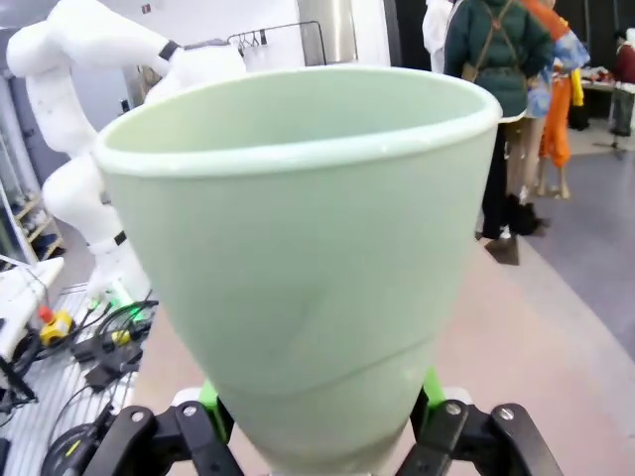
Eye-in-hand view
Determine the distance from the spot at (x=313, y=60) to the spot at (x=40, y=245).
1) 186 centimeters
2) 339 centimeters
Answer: 2)
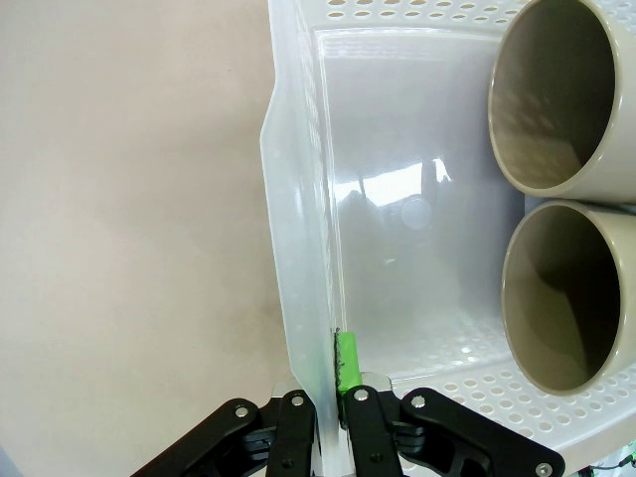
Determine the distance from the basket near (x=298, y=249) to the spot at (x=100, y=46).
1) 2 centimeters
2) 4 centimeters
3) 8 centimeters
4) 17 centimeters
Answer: 4)
